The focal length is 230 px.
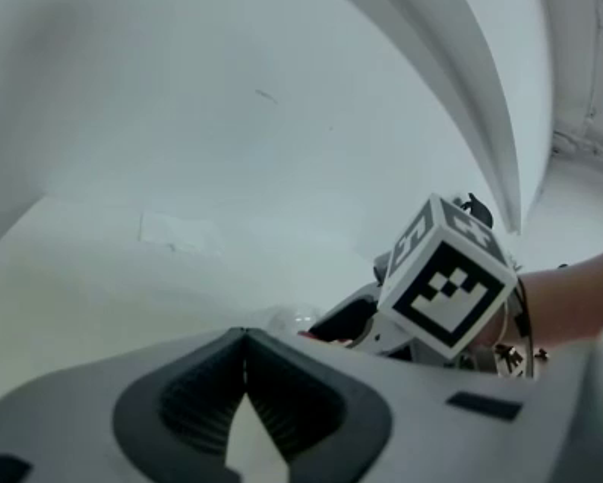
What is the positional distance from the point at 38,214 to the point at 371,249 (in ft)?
2.975

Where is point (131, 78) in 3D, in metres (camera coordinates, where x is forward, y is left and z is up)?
(0.233, 0.249, 0.250)

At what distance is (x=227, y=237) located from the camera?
1.392 ft

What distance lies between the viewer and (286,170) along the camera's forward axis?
480 millimetres

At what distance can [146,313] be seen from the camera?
19.7 cm

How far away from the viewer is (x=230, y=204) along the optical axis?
44.5 centimetres

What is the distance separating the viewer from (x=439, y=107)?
0.688 metres

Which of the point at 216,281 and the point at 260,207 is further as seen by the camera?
the point at 260,207

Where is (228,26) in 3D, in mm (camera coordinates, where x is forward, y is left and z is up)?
(270, 103, 356)

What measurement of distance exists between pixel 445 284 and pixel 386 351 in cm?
6.1

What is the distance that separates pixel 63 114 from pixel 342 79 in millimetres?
543

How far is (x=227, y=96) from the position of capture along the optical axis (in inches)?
13.16

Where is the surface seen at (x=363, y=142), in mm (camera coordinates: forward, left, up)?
(566, -168, 252)

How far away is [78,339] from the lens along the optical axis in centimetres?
12.9

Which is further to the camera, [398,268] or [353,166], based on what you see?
[353,166]

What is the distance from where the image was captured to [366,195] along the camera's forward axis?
2.213 feet

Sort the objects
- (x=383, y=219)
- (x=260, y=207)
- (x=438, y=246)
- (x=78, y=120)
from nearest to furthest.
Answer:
(x=438, y=246)
(x=78, y=120)
(x=260, y=207)
(x=383, y=219)

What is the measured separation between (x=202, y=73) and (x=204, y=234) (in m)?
0.285

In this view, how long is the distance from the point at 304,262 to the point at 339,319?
0.815 ft

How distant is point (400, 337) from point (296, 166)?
0.418 metres

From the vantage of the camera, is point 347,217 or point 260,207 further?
point 347,217

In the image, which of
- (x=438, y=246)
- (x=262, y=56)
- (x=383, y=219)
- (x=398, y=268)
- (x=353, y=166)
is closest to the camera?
(x=438, y=246)

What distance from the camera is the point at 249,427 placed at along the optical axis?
15.8 centimetres
